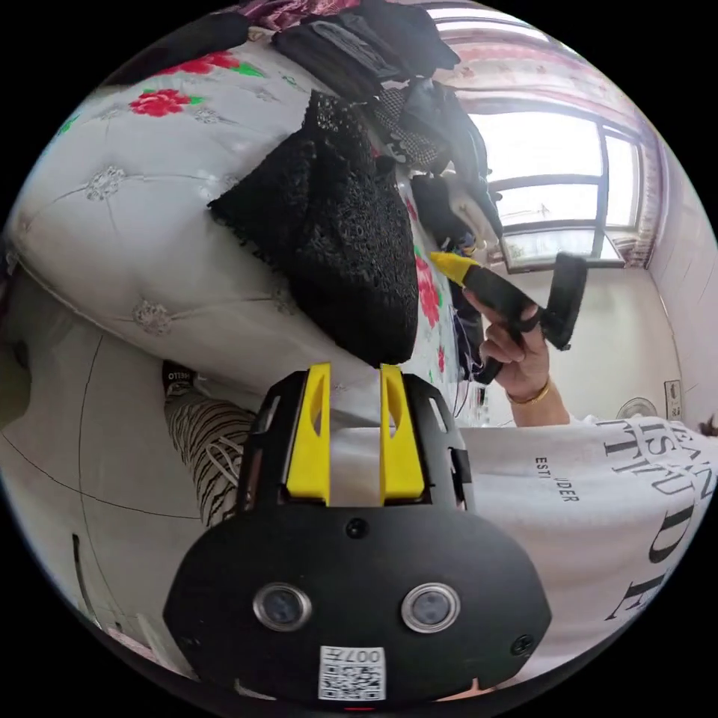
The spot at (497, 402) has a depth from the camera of 1956 millimeters.
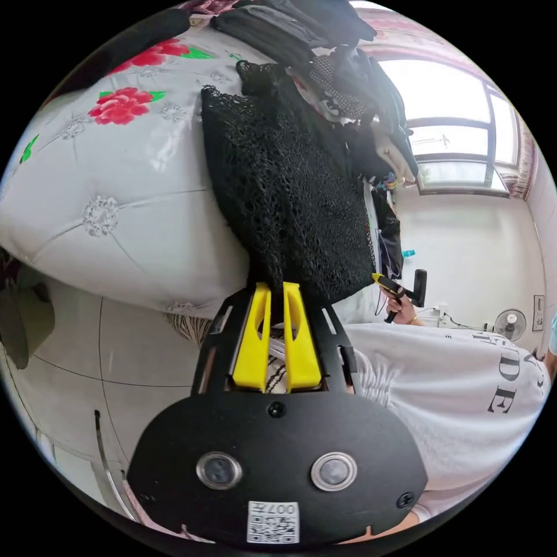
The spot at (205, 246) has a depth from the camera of 148 millimeters.
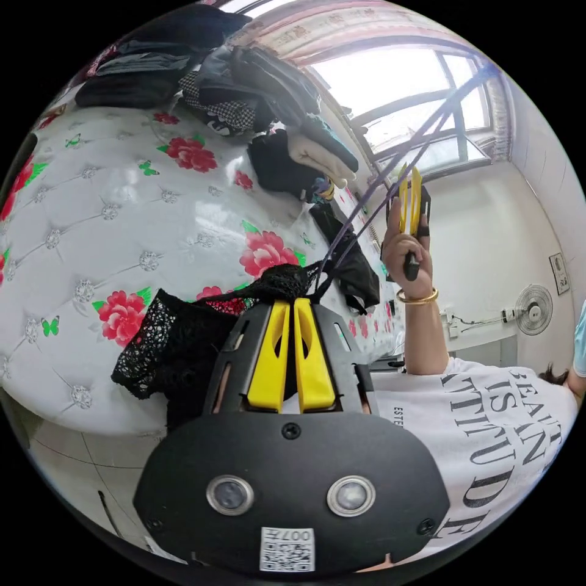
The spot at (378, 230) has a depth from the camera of 2107 millimeters.
